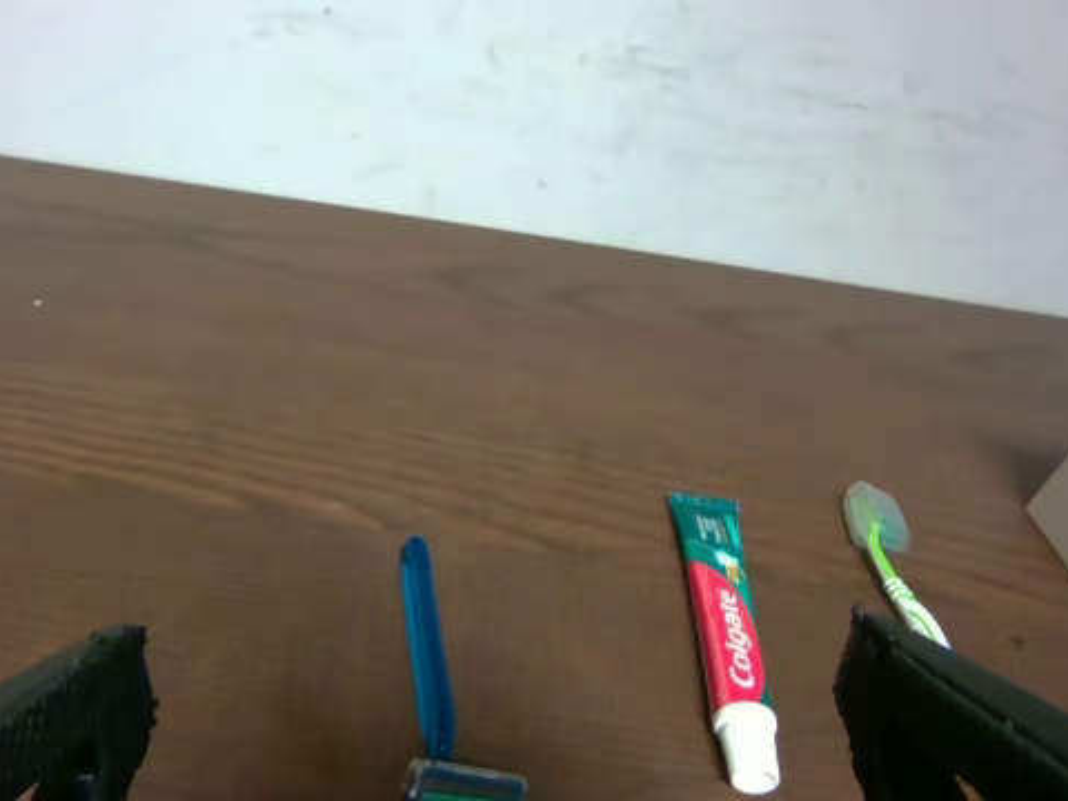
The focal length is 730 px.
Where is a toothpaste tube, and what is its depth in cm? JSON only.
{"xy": [706, 515], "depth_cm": 34.0}
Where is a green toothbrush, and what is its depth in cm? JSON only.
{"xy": [879, 530], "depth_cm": 34.7}
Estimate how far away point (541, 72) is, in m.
0.521
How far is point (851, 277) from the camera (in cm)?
60.4
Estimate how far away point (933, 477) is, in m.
0.408
